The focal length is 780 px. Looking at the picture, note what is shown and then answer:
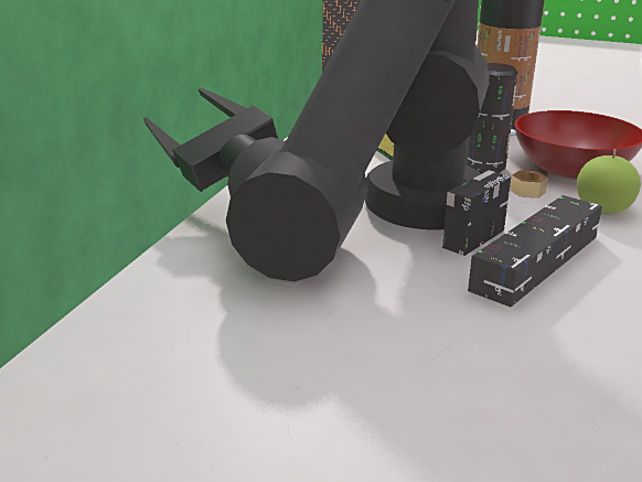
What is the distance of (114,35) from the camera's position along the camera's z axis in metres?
1.167

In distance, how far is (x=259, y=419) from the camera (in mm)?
568

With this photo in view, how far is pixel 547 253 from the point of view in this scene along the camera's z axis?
2.449 ft

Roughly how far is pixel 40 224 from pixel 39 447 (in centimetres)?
58.6

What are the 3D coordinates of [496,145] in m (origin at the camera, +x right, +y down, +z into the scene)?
(0.224, -0.122, 0.999)

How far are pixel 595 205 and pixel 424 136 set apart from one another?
198 mm

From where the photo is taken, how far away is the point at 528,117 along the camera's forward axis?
1.074 m

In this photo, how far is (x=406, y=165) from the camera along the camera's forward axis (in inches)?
34.34

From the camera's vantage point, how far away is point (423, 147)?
2.735 ft

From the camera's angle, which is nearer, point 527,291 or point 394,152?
point 527,291

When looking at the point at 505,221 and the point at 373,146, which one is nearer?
the point at 373,146

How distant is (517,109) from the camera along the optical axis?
115.1cm

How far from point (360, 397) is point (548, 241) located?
27.6 centimetres

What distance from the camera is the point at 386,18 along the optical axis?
74.7cm

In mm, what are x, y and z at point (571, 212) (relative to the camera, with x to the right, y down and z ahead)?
(262, -30, 816)

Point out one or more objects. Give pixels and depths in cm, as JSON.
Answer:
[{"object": "box", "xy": [475, 212], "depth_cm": 79.6}, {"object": "can", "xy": [493, 121], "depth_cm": 98.5}, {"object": "bowl", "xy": [577, 136], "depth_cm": 108.9}]

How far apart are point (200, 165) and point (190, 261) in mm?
108
